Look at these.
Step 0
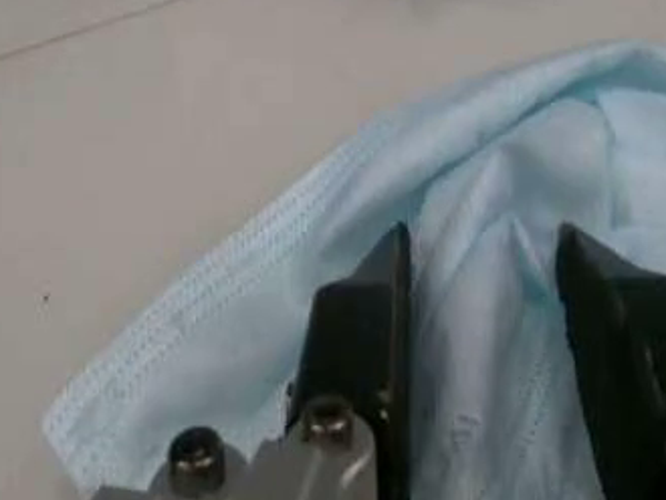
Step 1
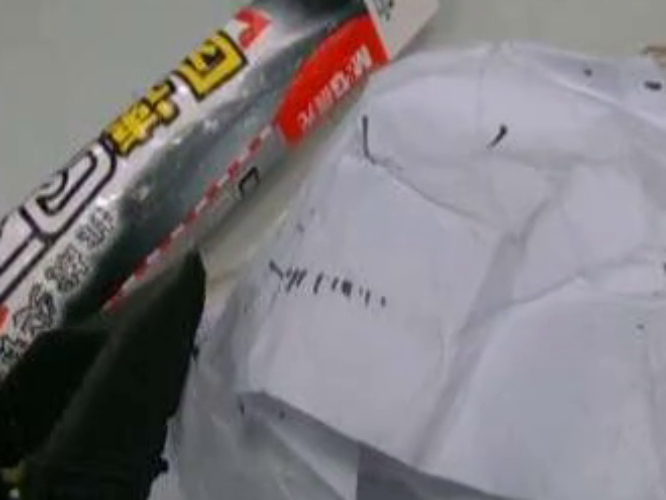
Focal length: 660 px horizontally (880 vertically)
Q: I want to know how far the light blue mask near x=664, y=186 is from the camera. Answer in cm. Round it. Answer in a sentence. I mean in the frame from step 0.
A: The camera is 13 centimetres from the light blue mask near x=664, y=186.
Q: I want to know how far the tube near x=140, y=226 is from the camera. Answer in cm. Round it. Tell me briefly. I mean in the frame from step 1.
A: Somewhere near 18 centimetres.
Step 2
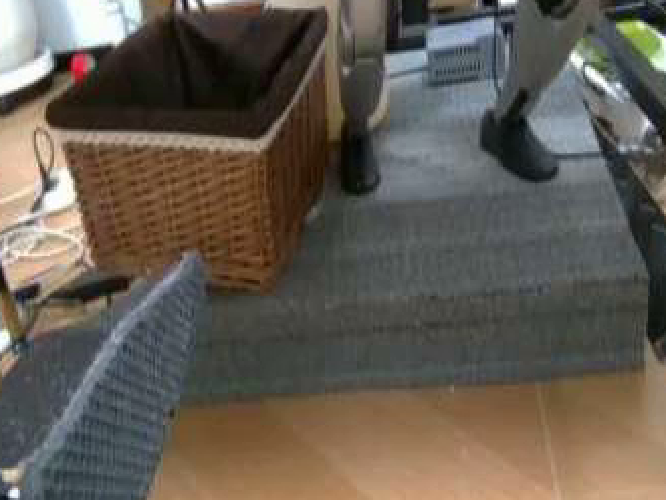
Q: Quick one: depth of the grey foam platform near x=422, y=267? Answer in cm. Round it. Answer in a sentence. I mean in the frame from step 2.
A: It's about 95 centimetres away.
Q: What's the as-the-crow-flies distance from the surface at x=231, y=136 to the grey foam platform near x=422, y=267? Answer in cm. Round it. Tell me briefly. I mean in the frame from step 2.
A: 30 centimetres or so.
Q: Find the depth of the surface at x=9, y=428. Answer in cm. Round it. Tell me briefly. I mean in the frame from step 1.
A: Roughly 9 centimetres.
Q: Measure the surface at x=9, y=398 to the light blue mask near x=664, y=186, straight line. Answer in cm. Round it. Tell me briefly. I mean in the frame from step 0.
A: Around 14 centimetres, point to point.
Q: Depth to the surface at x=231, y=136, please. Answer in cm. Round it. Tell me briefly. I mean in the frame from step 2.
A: Close to 91 centimetres.
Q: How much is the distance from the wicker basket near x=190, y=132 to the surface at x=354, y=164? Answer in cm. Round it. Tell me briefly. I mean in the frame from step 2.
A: Roughly 36 centimetres.
